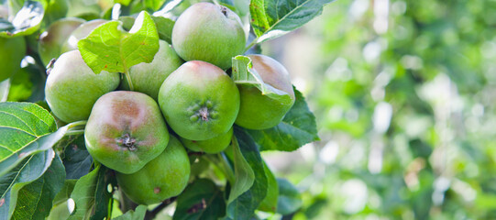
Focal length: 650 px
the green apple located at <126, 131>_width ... 2.4 in
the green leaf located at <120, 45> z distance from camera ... 19.2 in
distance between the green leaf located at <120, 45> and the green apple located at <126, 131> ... 2.6 in
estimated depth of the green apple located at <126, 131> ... 18.9 in
